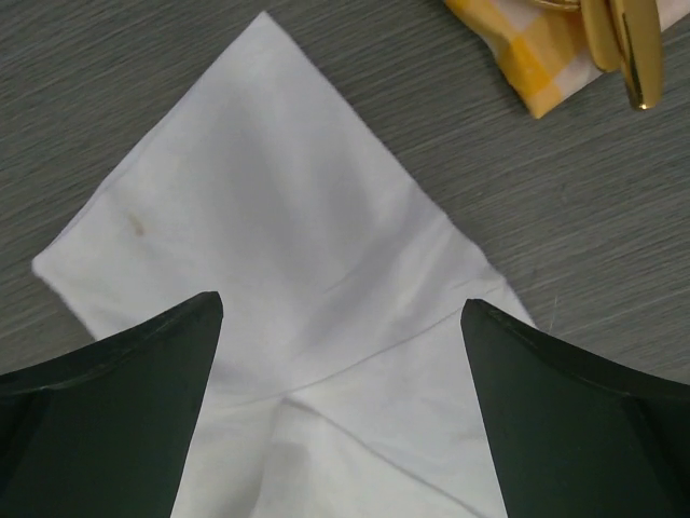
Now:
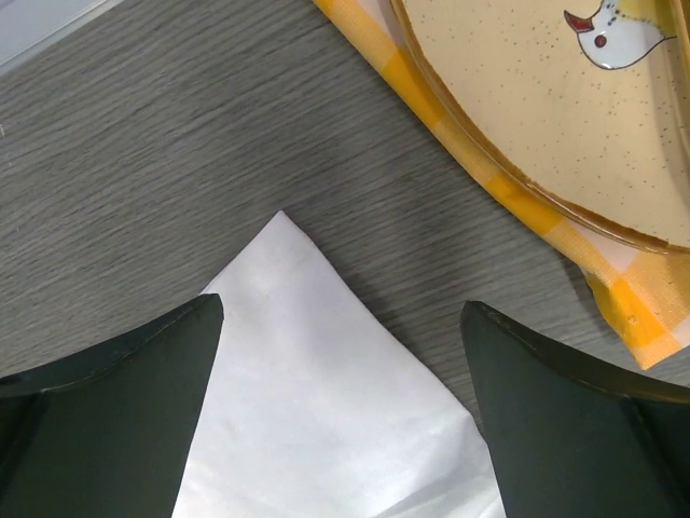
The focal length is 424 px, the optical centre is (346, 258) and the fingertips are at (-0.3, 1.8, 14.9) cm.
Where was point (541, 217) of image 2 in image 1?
out of view
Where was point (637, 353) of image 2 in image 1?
[531, 102]
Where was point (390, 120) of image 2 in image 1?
out of view
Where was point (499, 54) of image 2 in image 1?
out of view
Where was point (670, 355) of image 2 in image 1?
[553, 103]
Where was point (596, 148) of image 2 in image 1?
out of view
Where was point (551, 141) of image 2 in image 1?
out of view
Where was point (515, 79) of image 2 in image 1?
out of view
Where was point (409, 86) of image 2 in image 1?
out of view
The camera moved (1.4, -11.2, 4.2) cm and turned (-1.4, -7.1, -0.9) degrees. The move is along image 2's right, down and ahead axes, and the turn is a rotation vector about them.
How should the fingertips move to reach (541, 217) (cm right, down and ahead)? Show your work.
In image 1: out of view, so can't triangulate
Depth by eye: about 13.6 cm
Right of the camera = (x - centre x) * depth / focal length = (541 - 346) * 13.6 / 424 = 6.3 cm
Down from the camera = (y - centre y) * depth / focal length = (217 - 258) * 13.6 / 424 = -1.3 cm
Offset = (right, down, depth) - fingertips = (6.3, -1.3, 13.6) - (-0.3, 1.8, 14.9) = (6.6, -3.1, -1.3) cm
Would closing now pinch that exact spot? no
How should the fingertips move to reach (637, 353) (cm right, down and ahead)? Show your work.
In image 1: (531, 102)
Lens distortion: small
Without the rotation = (531, 102) rotated by (1.4, 7.1, 0.9) degrees = (602, 83)
Parallax in y = 83 - 353 = -270 px
Pixels from centre = 83 - 258 = -175 px
Depth = (focal length * move down - pixels from centre * move ahead) / parallax = (424 * (-11.2) - (-175) * 4.2) / (-270) = (-4748.8 - (-735)) / (-270) = -4013.8 / (-270) = 14.9 cm
Right of the camera: about 10.4 cm
Down from the camera: about 3.4 cm
Offset = (right, down, depth) - fingertips = (10.4, 3.4, 14.9) - (-0.3, 1.8, 14.9) = (10.7, 1.6, 0.0) cm
Would closing now pinch that exact spot? no
